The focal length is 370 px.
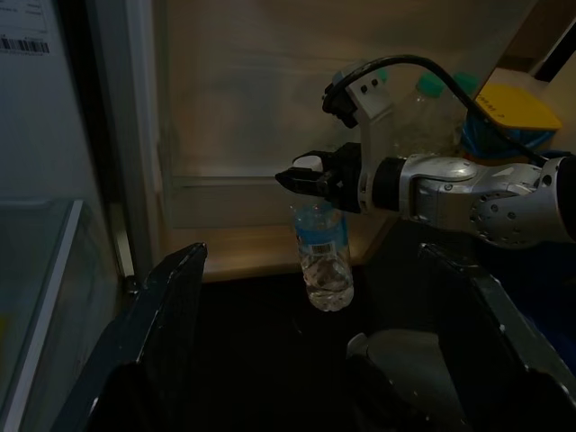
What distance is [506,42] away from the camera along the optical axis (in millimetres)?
470

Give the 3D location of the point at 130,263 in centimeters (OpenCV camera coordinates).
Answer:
(-29.0, 8.8, 65.5)

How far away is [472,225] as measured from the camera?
298mm

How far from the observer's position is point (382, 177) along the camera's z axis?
0.334 metres

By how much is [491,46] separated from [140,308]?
548 mm

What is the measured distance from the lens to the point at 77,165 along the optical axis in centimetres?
48.4

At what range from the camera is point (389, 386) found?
1.423 feet

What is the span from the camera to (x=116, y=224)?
580 millimetres

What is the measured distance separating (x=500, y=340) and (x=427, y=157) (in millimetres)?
276

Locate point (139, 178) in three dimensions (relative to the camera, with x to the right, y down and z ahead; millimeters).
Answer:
(-210, -50, 501)

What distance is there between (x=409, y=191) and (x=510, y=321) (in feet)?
0.858

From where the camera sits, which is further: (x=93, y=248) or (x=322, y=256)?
(x=93, y=248)

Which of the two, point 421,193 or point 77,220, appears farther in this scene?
point 77,220

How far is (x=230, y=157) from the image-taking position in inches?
19.74

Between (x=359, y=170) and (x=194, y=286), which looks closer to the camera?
(x=194, y=286)

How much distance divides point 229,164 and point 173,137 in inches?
3.19

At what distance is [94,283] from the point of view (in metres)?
0.601
